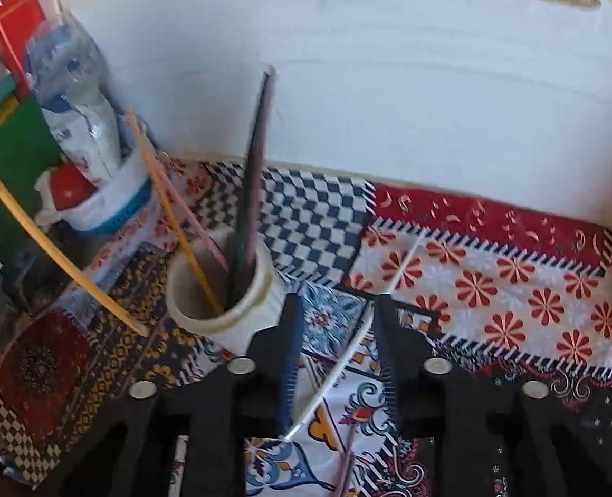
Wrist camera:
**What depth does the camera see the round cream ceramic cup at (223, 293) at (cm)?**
roughly 27.8 cm

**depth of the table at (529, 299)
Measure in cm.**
roughly 24.6 cm

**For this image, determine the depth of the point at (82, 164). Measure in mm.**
roughly 341 mm

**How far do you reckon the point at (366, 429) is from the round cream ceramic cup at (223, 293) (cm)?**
roughly 16.7 cm

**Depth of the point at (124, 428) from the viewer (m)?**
roughly 0.059 m

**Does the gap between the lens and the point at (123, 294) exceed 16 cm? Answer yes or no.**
yes

